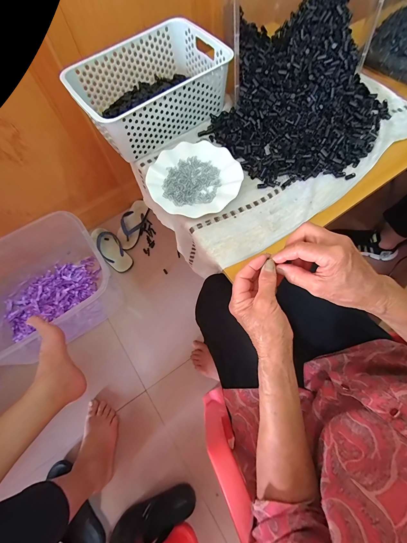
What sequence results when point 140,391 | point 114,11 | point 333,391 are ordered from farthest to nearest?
point 140,391 → point 114,11 → point 333,391

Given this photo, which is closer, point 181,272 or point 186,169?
point 186,169

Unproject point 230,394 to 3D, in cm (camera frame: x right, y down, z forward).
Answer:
(4.8, 22.2, 44.5)

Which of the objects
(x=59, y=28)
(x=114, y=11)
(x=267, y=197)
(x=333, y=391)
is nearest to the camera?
(x=333, y=391)

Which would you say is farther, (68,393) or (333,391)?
(68,393)

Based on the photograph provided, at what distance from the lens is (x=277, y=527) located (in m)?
0.27

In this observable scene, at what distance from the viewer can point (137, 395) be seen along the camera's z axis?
817 mm

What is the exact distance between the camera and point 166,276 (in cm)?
97.9

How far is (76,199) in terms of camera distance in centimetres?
93.7

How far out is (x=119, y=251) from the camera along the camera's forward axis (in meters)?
1.00

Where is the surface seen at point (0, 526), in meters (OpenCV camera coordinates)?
(-0.336, 0.421, 0.409)

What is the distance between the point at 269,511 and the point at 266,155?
0.58 m

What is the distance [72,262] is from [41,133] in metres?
0.49

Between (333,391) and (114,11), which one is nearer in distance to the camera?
(333,391)

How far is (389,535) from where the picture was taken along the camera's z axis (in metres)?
0.19

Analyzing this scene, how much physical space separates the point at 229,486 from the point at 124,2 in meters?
1.01

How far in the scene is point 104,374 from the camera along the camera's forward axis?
0.81 metres

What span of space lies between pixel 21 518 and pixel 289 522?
1.603 feet

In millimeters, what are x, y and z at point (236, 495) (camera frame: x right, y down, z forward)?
(44, 298, 329)

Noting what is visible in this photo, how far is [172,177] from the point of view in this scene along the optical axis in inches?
20.02

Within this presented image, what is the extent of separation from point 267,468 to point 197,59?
791mm

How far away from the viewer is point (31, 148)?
0.69 m

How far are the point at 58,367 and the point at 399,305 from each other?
650mm
